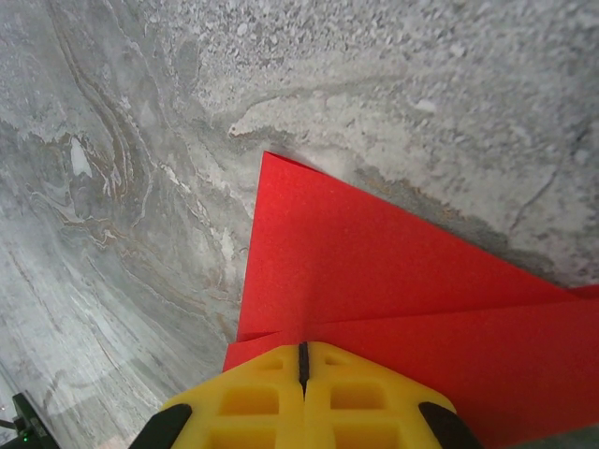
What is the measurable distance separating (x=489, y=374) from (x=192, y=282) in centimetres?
9.5

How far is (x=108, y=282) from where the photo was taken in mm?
179

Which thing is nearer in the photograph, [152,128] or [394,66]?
[394,66]

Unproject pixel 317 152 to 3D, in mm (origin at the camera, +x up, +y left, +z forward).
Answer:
(16, -4, 79)

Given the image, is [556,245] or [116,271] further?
[116,271]

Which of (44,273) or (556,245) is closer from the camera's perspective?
(556,245)

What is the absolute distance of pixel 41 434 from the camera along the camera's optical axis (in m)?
0.419

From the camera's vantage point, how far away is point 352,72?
6.9 cm

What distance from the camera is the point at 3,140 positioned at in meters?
0.244

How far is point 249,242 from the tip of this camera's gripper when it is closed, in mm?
35

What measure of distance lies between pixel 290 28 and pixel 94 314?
0.195 meters

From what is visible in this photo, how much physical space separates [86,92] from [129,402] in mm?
164

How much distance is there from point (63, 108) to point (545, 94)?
0.185m

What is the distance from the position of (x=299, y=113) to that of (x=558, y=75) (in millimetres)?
47

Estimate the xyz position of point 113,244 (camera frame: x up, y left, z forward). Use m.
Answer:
(-0.009, 0.084, 0.163)

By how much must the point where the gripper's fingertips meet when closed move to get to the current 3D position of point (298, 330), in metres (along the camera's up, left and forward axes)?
(0.008, 0.002, 0.002)

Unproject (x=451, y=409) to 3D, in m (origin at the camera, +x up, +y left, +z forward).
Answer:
(-0.032, -0.026, 0.063)

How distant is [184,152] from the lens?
0.364 feet

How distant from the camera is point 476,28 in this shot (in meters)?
0.054

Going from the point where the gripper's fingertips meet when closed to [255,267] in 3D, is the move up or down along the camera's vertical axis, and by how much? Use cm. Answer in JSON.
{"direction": "up", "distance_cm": 2.4}

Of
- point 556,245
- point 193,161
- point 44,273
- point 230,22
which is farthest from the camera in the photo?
point 44,273

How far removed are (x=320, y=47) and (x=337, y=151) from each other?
2.1cm

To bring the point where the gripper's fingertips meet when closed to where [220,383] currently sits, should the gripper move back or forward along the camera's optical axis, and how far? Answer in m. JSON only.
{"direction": "back", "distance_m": 0.023}

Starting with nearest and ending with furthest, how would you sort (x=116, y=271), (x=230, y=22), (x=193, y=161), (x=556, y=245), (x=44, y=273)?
(x=556, y=245) → (x=230, y=22) → (x=193, y=161) → (x=116, y=271) → (x=44, y=273)

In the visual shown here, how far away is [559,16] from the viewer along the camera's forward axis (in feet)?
0.158

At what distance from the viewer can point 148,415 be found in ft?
0.614

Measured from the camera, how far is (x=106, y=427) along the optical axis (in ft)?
0.814
